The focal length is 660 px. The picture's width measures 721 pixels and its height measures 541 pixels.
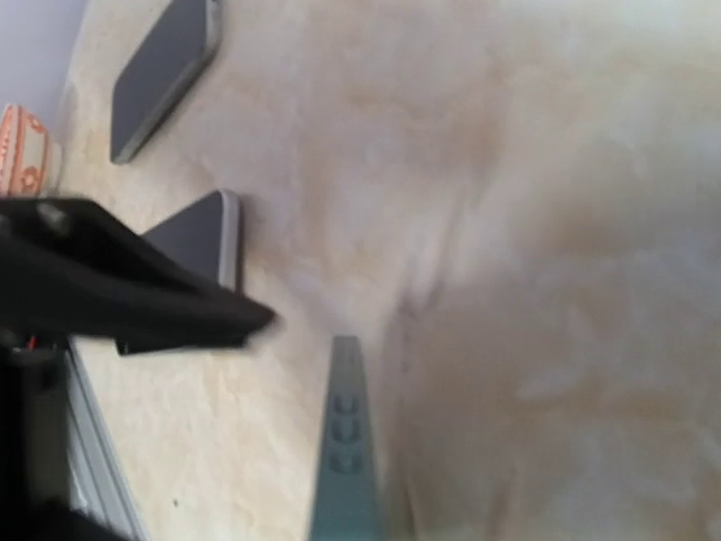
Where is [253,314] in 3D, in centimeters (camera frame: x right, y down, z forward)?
(-2.0, 0.8, 12.4)

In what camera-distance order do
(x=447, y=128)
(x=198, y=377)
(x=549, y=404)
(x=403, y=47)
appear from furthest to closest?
(x=198, y=377)
(x=403, y=47)
(x=447, y=128)
(x=549, y=404)

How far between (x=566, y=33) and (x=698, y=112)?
0.044m

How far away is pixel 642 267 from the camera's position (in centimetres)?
13.8

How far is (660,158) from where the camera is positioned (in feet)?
0.450

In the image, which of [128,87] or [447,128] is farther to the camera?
[128,87]

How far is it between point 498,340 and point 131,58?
0.360 m

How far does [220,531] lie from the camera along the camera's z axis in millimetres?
271

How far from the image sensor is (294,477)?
0.761 feet

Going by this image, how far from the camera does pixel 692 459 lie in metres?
0.123

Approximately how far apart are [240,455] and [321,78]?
0.504 ft

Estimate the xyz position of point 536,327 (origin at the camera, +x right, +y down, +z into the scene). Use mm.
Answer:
(43, 14, 159)

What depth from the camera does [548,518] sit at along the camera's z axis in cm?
14.8

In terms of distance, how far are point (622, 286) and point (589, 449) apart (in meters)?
0.037

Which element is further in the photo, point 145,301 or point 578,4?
point 578,4

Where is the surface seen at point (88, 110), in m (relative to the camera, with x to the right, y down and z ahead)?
(-0.241, -0.143, 0.554)

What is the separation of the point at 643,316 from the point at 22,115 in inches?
23.79

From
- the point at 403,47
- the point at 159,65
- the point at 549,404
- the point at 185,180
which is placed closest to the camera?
the point at 549,404

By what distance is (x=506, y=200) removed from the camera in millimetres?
171

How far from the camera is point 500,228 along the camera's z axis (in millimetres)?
172

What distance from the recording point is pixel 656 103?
0.456ft

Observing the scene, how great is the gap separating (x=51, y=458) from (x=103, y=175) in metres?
0.350

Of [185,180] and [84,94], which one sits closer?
[185,180]
